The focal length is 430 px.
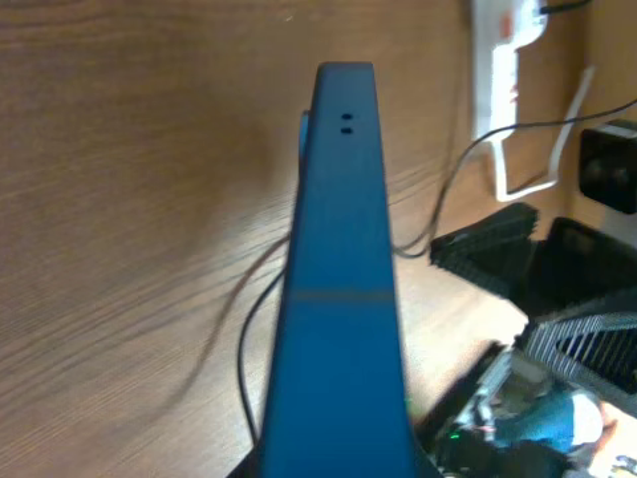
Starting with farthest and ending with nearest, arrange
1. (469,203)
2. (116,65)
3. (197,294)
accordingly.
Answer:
(469,203) → (197,294) → (116,65)

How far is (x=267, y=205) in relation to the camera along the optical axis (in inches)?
12.18

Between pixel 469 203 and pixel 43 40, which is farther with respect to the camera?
pixel 469 203

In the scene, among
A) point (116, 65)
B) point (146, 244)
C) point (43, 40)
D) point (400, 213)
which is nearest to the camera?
point (43, 40)

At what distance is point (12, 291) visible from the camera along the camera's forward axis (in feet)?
0.711

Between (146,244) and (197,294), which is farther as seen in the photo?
(197,294)

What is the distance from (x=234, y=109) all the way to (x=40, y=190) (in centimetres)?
11.7

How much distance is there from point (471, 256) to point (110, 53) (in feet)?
0.759

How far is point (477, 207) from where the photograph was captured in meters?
0.531

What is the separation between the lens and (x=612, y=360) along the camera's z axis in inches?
7.37

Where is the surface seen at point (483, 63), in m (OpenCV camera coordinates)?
(0.182, -0.194, 0.460)

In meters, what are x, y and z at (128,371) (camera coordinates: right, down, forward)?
(-0.112, 0.078, 0.262)

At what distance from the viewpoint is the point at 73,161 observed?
8.83 inches

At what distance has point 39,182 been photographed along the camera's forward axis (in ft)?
0.709

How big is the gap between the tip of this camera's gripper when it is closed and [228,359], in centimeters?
23.3

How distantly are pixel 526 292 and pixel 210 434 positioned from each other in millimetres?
241

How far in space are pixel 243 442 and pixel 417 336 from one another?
1.461 feet

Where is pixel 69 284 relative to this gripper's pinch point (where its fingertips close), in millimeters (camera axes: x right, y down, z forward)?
(-135, -10, 138)

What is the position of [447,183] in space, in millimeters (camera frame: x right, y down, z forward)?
(145, -61, 471)

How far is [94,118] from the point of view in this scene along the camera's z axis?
0.227 metres

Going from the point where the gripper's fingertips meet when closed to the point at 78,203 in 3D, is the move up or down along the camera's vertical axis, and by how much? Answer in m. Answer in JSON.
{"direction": "up", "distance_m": 0.052}

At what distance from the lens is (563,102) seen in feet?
2.220

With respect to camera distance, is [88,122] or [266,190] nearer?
[88,122]

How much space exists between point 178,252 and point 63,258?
0.061m

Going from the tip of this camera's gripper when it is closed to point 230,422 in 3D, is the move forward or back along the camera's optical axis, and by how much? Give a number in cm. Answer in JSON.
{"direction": "back", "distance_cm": 2.4}

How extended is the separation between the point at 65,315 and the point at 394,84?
12.01 inches

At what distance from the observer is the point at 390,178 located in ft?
1.312
